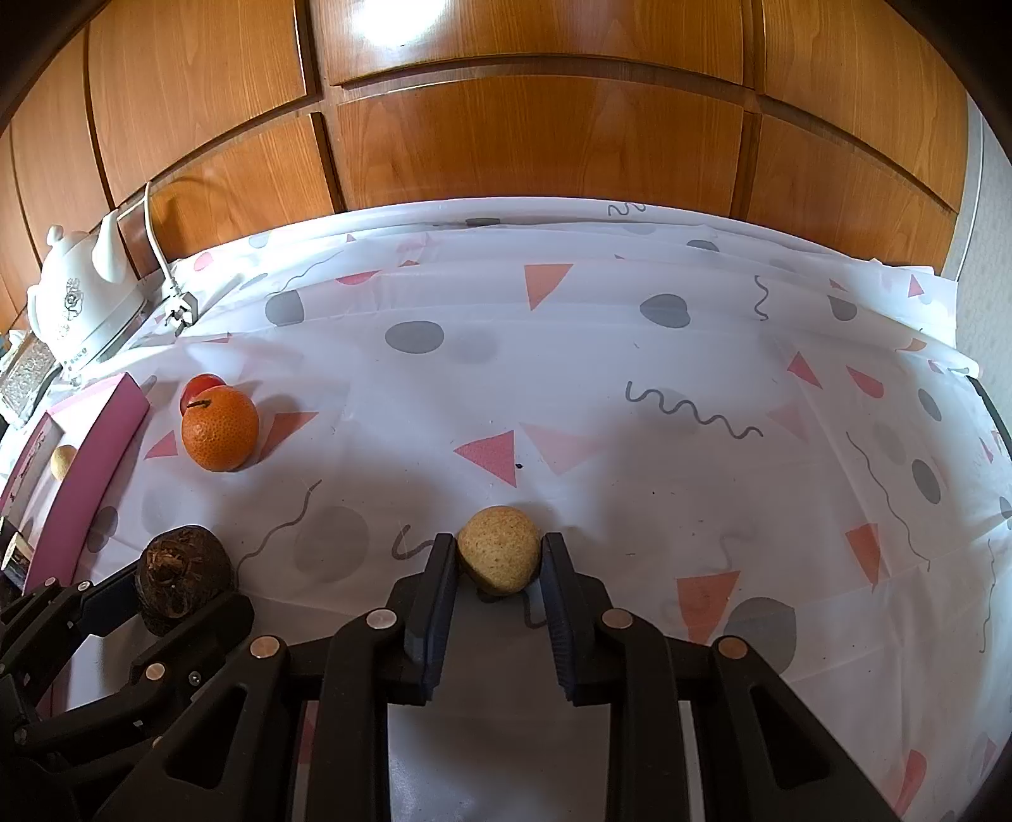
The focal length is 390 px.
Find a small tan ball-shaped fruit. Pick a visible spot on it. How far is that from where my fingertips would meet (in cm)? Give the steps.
Where the fingertips would meet: pixel (500, 548), depth ≈ 12.9 cm
Small tan ball-shaped fruit: pixel (497, 543), depth ≈ 11.0 cm
Ahead = object depth - fingertip depth = 11.0 - 12.9 = -1.9 cm
Right of the fingertips ≈ -0.1 cm
Down from the fingertips ≈ -0.7 cm
Distance = sqrt(ahead^2 + right^2 + down^2) = sqrt((-1.9)^2 + (-0.1)^2 + (-0.7)^2) = 2.0 cm
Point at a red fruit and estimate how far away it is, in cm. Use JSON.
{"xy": [205, 380], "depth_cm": 16.8}
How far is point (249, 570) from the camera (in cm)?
12.1
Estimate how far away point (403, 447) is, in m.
0.156
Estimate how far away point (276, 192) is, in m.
0.297
